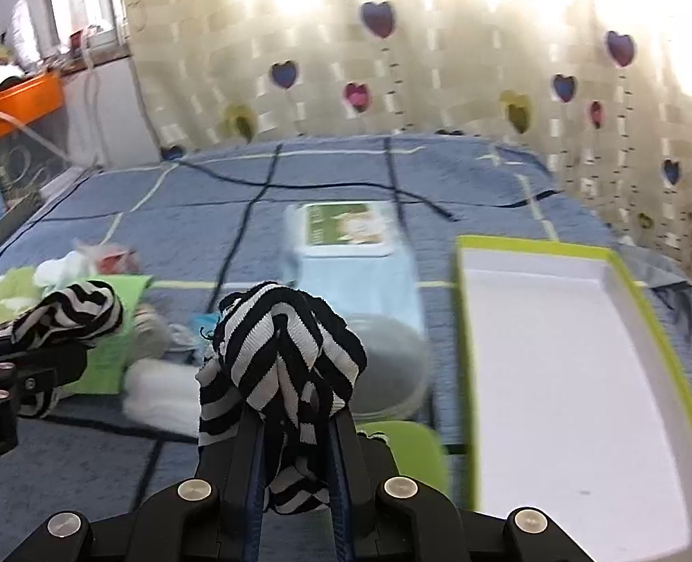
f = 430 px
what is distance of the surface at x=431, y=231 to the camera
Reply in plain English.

It's roughly 422 millimetres from the lens.

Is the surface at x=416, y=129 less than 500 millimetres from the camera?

no

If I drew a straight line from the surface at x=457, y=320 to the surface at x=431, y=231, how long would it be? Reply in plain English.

Just about 133 millimetres.

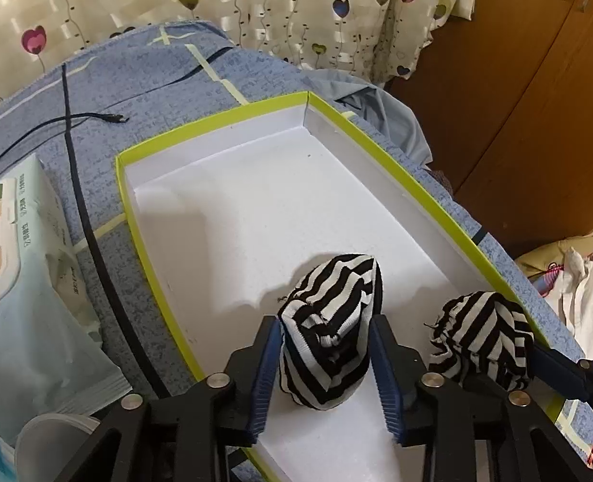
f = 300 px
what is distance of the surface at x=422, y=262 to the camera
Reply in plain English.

It's roughly 174 millimetres from the lens.

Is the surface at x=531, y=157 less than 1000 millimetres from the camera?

yes

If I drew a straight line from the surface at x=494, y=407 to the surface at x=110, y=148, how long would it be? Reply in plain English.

Just about 286 millimetres.

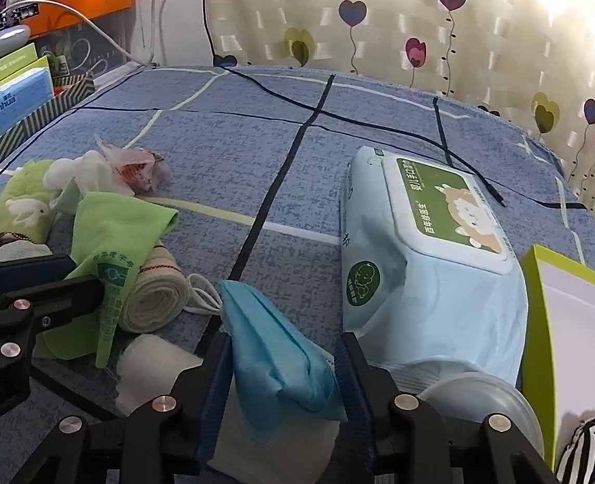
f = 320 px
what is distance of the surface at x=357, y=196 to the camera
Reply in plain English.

It's roughly 185 millimetres from the lens.

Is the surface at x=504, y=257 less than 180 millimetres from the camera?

yes

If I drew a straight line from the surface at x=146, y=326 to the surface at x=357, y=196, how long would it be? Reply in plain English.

Just about 138 millimetres.

